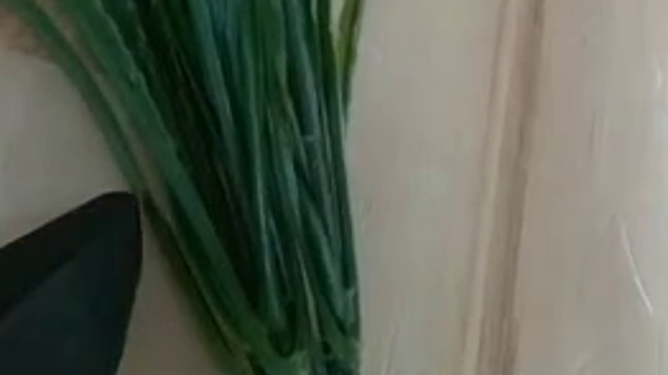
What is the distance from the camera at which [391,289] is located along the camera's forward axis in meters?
0.13

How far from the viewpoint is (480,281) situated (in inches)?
5.27

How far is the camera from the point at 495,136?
140 millimetres

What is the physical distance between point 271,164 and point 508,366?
0.05 metres

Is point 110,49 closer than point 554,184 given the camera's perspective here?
Yes

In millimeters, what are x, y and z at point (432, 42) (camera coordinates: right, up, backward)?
(17, 25, -140)

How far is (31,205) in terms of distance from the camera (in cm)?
11.4

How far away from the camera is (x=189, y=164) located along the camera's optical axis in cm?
11.9

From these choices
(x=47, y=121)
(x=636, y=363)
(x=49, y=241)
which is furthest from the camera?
(x=636, y=363)

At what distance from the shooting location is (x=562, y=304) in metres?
0.14

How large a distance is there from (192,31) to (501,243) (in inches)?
2.35

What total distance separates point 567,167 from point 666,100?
0.03 m

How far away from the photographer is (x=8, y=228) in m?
0.11

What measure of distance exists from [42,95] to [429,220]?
6.1cm

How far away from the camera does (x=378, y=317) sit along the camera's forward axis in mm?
127

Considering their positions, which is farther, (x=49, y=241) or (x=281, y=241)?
(x=281, y=241)

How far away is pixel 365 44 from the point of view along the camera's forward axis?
0.444 feet

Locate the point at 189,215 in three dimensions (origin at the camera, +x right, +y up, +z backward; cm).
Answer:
(-2.0, -0.4, -11.7)

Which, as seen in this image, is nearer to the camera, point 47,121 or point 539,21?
point 47,121

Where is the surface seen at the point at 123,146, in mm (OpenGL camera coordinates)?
(-30, 6, -119)

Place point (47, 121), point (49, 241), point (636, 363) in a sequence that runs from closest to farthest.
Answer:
point (49, 241) → point (47, 121) → point (636, 363)

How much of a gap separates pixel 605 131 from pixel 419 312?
50 millimetres

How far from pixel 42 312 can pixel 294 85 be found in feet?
0.18
